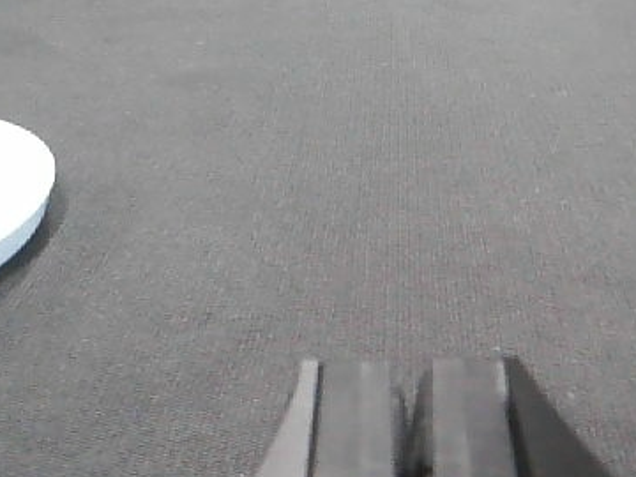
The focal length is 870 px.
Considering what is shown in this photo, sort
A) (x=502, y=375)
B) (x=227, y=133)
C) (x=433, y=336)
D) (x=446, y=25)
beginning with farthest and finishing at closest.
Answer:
(x=446, y=25) > (x=227, y=133) > (x=433, y=336) > (x=502, y=375)

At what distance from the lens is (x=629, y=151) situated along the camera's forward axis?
478mm

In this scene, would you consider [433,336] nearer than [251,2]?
Yes

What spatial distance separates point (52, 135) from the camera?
1.654 feet

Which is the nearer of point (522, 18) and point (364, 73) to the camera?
point (364, 73)

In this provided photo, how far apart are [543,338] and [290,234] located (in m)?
0.130

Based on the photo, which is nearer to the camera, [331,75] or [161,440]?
[161,440]

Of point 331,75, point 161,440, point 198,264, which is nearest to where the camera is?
point 161,440

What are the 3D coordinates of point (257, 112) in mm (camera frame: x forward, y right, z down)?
(529, -37, -76)

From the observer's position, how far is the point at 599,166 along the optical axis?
1.518 ft

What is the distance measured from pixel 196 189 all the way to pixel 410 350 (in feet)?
0.529

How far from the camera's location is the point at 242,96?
0.549m

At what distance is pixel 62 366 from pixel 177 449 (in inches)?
2.49

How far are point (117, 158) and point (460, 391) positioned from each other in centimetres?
39.4

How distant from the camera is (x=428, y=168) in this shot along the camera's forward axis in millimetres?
465

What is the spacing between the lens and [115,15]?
672 millimetres

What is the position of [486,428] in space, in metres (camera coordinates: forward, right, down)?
(0.103, 0.020, 0.022)

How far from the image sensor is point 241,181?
457mm

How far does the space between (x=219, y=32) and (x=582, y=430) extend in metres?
0.443

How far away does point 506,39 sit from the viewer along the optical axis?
2.085 ft

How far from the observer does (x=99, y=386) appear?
327mm

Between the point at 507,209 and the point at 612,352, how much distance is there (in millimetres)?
112

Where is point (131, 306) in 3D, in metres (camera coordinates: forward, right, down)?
(0.366, -0.075, 0.027)
